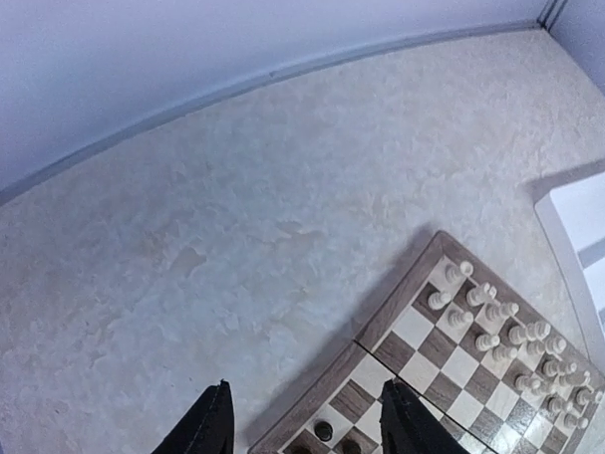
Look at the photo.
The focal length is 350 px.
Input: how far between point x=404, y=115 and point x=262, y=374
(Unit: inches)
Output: Approx. 13.7 inches.
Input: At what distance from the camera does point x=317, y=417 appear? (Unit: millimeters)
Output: Approx. 274 millimeters.
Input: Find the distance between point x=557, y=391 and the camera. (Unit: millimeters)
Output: Approx. 271 millimeters.
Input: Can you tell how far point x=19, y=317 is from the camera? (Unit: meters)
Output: Approx. 0.321 meters.
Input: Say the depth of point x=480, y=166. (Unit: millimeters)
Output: Approx. 398 millimeters.
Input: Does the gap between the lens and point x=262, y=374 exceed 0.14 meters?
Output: Yep.
